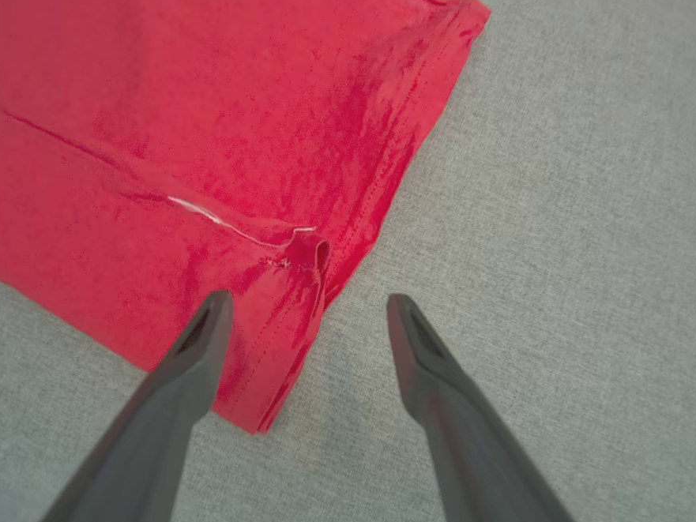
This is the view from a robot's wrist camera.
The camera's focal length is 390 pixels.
Question: What depth does the camera see the spot at (242,293) at, in mm? Return JSON.
Answer: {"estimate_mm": 170}

Question: Quick one: depth of the spot at (205,87), in mm? Return JSON.
Answer: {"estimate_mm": 193}

Question: From where this photo was taken, how far away is the spot at (516,329), in mm? Return JSON.
Answer: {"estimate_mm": 198}

Question: Say whether the spot at (692,109) is located less than 110 mm from the camera that shot this. Return JSON.
Answer: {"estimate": false}

